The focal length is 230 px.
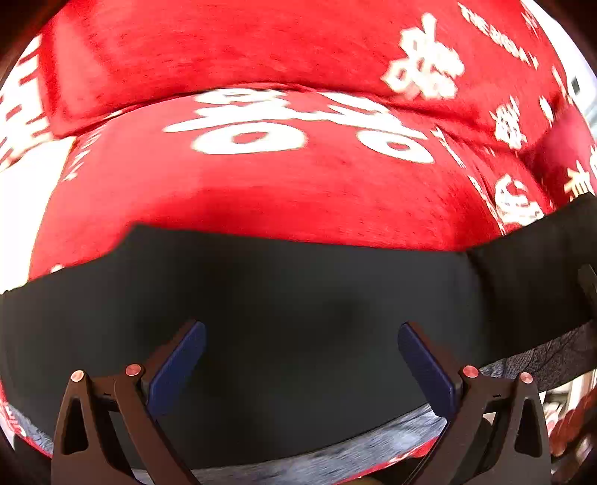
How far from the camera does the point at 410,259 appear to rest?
18.7 centimetres

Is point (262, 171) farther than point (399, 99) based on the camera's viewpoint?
No

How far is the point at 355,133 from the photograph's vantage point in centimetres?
26.7

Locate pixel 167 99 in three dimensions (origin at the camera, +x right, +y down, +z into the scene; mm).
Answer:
(-213, -252, 262)

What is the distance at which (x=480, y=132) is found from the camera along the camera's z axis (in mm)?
352

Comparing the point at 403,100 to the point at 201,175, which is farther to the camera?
the point at 403,100

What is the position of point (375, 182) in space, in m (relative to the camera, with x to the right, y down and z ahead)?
(0.081, -0.076, 0.226)

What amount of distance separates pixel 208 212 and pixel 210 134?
0.118 metres

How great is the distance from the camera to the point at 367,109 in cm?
31.3

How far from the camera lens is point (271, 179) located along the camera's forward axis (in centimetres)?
20.4

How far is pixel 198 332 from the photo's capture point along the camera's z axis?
10.1 cm

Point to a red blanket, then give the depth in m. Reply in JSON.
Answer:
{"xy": [261, 194], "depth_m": 0.194}

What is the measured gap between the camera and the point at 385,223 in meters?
0.204

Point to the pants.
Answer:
(299, 299)

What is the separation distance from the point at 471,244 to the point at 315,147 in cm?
21.8

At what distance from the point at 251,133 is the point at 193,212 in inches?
4.75

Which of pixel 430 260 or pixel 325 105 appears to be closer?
pixel 430 260

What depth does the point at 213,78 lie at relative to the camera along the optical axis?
251 millimetres

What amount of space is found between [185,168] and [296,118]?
0.154 meters
